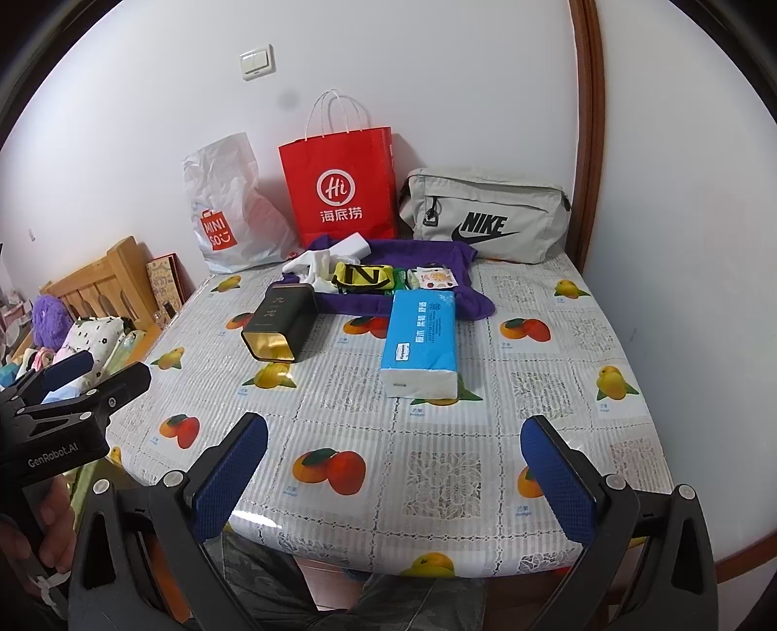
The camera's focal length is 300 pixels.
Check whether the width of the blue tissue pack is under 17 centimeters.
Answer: yes
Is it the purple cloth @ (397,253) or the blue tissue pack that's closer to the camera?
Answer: the blue tissue pack
